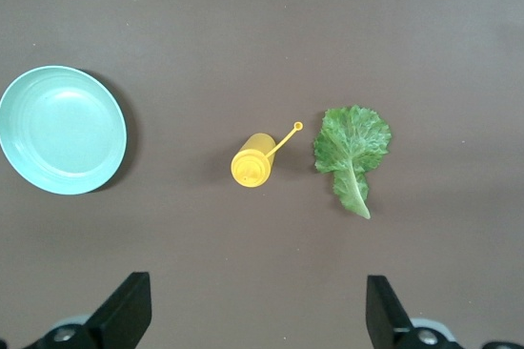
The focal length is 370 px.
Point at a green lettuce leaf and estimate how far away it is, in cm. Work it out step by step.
Location: (351, 143)
Edge pixels: (337, 196), (361, 108)
Apparent size = √((361 - 337)² + (196 - 108)²) = 91 px
True size ≈ 13.9 cm
Distance from the camera = focal length · true size / apparent size = 370 · 13.9 / 91 = 56.5 cm
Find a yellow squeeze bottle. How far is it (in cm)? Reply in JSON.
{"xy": [251, 164], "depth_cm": 43.2}
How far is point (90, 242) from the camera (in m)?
0.62
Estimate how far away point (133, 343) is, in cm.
13.4
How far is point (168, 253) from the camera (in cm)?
61.9
